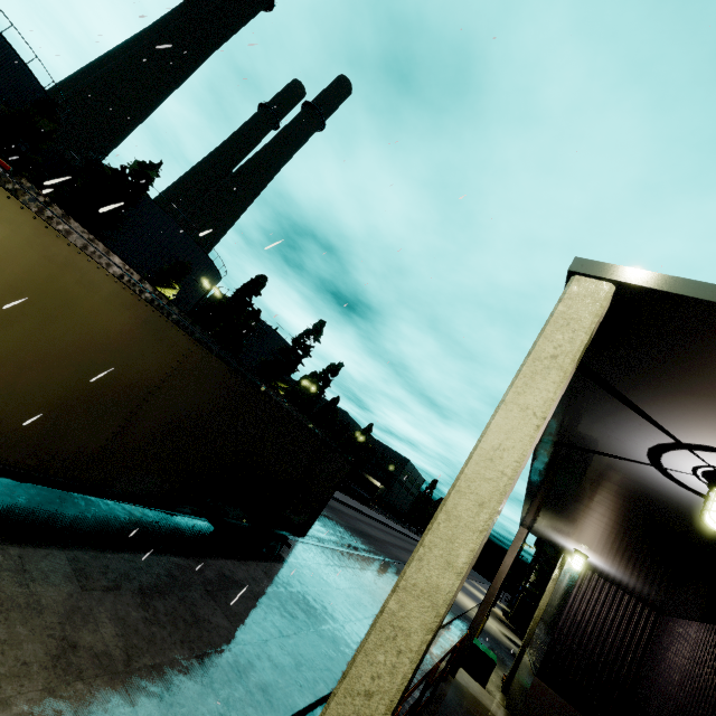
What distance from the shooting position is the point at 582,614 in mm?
10617

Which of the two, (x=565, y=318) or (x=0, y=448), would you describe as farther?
(x=0, y=448)

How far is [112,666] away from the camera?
4020 mm

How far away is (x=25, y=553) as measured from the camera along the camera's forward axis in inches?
183

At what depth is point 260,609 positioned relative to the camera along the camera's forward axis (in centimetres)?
729

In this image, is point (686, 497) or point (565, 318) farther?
point (686, 497)

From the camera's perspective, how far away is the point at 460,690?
10109mm

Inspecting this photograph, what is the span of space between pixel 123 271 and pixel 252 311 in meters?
42.5

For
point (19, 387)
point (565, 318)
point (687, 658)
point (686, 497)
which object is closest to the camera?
point (565, 318)

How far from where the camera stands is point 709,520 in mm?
3045

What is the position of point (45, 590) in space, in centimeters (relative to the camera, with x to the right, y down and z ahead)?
(-379, 281, 434)

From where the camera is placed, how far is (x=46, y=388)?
4289 millimetres

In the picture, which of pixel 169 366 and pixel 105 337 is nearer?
pixel 105 337

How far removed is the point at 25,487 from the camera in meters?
5.85

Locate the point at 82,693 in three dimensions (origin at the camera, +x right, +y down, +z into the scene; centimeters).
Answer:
(-273, 332, 355)

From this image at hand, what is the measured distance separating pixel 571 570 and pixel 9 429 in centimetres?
1650

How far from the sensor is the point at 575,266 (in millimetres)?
2311

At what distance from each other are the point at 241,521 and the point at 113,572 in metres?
3.06

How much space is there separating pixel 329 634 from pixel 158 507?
5183mm

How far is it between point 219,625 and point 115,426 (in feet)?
12.3

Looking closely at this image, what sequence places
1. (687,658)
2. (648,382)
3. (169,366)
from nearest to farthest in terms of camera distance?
(648,382) → (169,366) → (687,658)

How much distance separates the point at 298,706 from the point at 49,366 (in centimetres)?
598

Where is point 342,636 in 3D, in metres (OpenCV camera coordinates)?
(-0.37, 6.79, 8.74)
